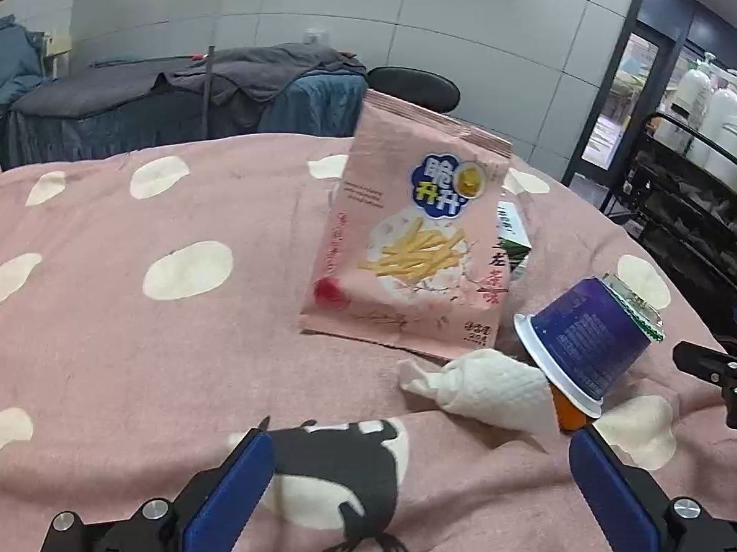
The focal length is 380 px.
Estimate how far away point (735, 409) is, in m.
0.135
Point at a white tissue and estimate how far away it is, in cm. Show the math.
Location: (488, 387)
Edge pixels: (401, 361), (553, 404)
Apparent size = sqrt((553 - 401)^2 + (404 - 361)^2) = 158 px
Physical size ≈ 7.5 cm
Distance from the camera = focal length * physical size / apparent size = 380 * 7.5 / 158 = 18.0 cm
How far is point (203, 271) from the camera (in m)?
0.227
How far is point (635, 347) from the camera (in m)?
0.209
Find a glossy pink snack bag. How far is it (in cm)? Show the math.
Location: (409, 264)
Edge pixels: (331, 208), (506, 255)
Apparent size = sqrt((506 - 331)^2 + (255 - 208)^2) = 181 px
Physical size ≈ 9.7 cm
Distance from the camera = focal length * physical size / apparent size = 380 * 9.7 / 181 = 20.4 cm
